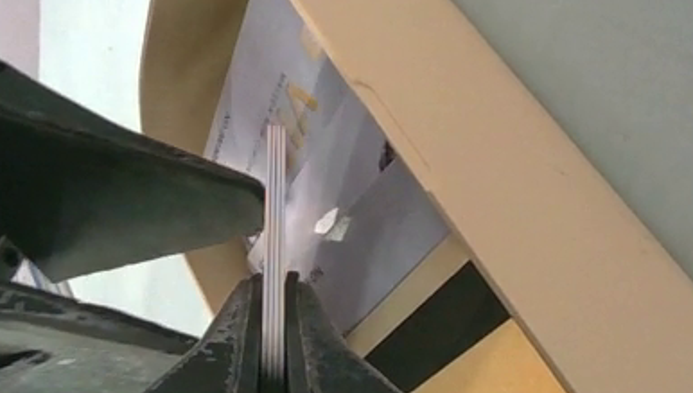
Question: Distance of pixel <176, 264> from the lens? Use inches.
Answer: 13.9

Question: Pixel <182, 171> further away than pixel <690, 309>? Write 1 for yes and 0 for no.
Answer: 1

Question: Find the difference in distance from the camera, pixel <209, 76> versus pixel <620, 332>. Use inches.
Answer: 4.1

Question: I need to know: is pixel <672, 31> nearer the camera than pixel <79, 171> is? Write 1 for yes and 0 for no.
Answer: 1

Question: How far apart, point to point, are pixel <690, 309> and pixel <182, 171>? Use inches.
Answer: 4.4

